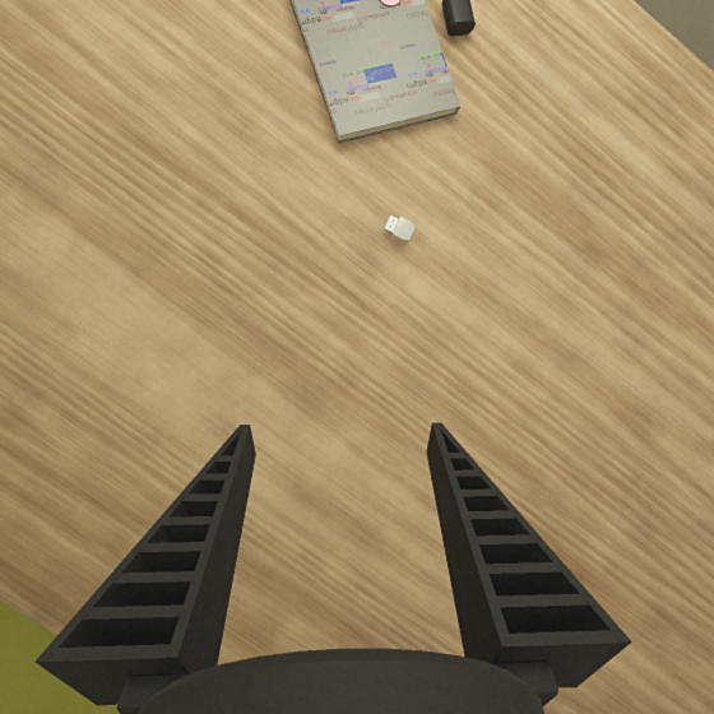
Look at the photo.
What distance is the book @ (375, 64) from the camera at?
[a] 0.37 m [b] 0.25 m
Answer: [a]
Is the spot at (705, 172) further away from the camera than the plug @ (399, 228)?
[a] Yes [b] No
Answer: [a]
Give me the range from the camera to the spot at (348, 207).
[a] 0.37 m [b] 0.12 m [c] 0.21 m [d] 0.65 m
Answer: [a]
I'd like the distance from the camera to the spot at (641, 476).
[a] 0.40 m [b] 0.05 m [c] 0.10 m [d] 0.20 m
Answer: [a]
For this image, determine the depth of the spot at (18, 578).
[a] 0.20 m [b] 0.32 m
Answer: [b]
